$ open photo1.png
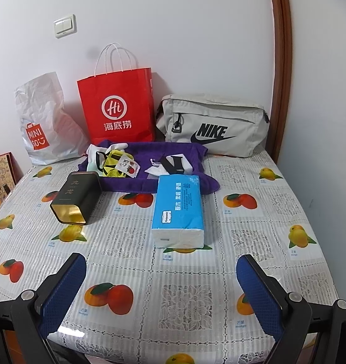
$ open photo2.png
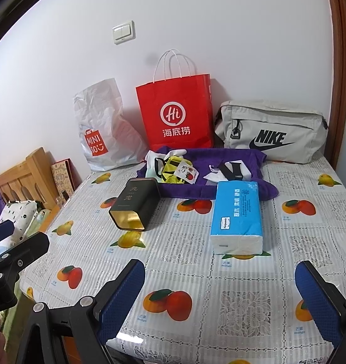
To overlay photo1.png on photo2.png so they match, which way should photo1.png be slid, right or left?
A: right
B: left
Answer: A: right
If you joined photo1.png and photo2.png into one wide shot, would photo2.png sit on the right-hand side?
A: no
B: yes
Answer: A: no
